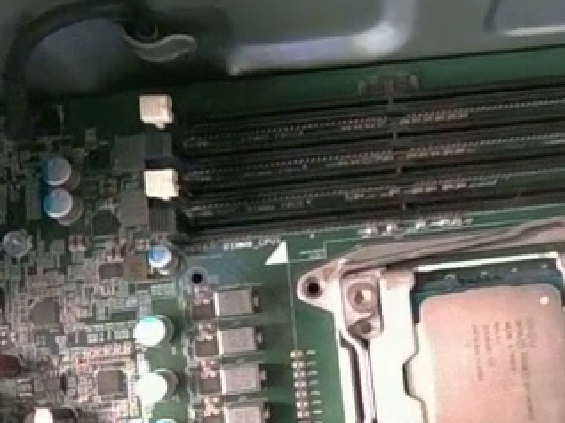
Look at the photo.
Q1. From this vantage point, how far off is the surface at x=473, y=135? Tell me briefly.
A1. The surface at x=473, y=135 sits about 197 mm away.

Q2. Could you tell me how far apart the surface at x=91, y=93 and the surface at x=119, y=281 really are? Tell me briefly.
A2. ~56 mm

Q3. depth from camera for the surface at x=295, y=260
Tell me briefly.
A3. 198 mm.

